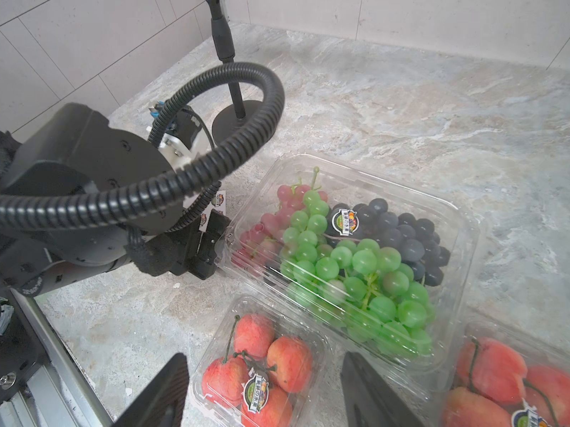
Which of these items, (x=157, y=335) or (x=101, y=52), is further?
(x=101, y=52)

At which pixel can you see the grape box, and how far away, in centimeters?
(354,259), 20.6 centimeters

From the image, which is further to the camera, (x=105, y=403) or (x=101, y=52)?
(x=101, y=52)

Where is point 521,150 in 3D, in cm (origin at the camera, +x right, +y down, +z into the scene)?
(30.9, -7.6, 35.1)

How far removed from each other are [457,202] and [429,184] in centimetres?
3.7

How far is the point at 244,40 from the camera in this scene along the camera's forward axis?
0.62m

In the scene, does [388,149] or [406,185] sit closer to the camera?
[406,185]

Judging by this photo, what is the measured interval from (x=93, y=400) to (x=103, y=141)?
0.27m

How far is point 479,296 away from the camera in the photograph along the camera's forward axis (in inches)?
10.15

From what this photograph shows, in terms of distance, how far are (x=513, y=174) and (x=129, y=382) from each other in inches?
20.07

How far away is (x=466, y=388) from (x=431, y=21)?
0.55m

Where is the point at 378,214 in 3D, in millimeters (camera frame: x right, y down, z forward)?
(91, 2, 247)

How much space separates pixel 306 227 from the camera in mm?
246

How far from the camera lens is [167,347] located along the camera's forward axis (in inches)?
9.91

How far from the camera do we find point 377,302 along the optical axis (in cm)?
19.1

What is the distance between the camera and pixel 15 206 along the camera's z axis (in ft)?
0.23

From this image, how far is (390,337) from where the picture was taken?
0.581 ft

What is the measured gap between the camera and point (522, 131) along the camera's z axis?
0.37m
